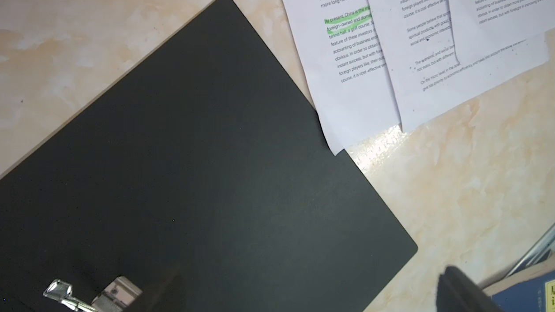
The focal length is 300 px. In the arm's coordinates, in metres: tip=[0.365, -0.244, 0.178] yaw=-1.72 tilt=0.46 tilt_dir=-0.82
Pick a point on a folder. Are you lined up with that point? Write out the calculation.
Folder: at (196, 148)
Where the gripper would land: (249, 155)
Gap right in the image ≈ -0.043 m
Gap up in the image ≈ 0.009 m
Image right, in the arm's axes = (cos(yaw), sin(yaw)) = (cos(-1.72), sin(-1.72)) = (-0.149, -0.989)
Image up, in the arm's axes = (-sin(yaw), cos(yaw)) = (0.989, -0.149)
Move = gap right × image right + gap up × image up = -0.043 × (-0.149, -0.989) + 0.009 × (0.989, -0.149) = (0.015, 0.041) m
Target = tip + move = (0.365, -0.244) + (0.015, 0.041) = (0.380, -0.203) m
Length of the move = √(0.015² + 0.041²) = 0.044 m
Lined up (within 0.02 m)? 0.044 ≥ 0.02, so no
